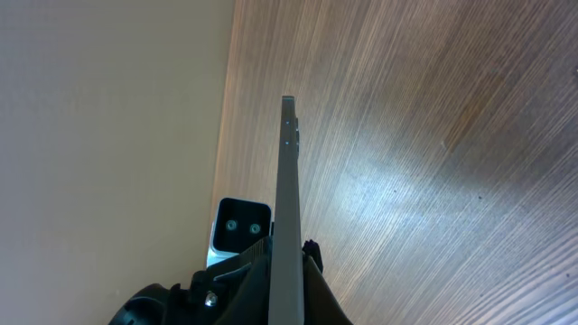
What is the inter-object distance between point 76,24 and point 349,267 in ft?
1.640

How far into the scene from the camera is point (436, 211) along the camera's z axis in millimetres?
351

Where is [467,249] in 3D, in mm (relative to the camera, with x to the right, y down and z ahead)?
(212, 103, 340)

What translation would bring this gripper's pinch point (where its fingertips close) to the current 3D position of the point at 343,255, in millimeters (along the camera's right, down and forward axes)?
(94, 120, 385)

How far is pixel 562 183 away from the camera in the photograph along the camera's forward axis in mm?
265

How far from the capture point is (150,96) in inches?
17.84

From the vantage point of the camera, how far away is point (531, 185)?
280mm

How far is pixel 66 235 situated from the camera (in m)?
0.477

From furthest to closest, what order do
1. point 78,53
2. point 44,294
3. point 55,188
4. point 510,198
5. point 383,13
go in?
point 44,294 → point 55,188 → point 78,53 → point 383,13 → point 510,198

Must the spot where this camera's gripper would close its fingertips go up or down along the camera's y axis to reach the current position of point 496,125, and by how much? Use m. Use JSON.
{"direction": "up", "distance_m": 0.071}

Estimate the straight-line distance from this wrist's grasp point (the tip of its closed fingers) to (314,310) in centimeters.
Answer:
3.4

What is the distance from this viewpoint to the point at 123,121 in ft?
1.453

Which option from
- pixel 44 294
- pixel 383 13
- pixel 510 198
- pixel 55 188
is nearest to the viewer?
pixel 510 198

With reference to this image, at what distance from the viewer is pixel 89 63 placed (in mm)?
368

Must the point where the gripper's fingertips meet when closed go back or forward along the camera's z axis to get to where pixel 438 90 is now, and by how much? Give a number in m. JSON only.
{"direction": "forward", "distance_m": 0.216}

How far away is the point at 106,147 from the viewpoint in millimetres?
446

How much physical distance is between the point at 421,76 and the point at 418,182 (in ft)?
0.413

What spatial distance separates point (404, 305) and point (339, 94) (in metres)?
0.319

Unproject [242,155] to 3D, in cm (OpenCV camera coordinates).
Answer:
(-8.7, -1.2, 58.4)

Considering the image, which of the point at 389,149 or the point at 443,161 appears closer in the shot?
the point at 443,161

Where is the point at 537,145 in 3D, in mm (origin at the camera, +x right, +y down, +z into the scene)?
(233, -15, 268)

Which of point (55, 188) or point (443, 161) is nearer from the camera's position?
point (443, 161)

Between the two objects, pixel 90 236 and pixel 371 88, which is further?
pixel 90 236

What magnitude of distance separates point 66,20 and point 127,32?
0.067 meters

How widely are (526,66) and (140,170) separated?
1.796ft

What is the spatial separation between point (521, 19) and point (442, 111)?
10.0 centimetres

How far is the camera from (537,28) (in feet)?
0.806
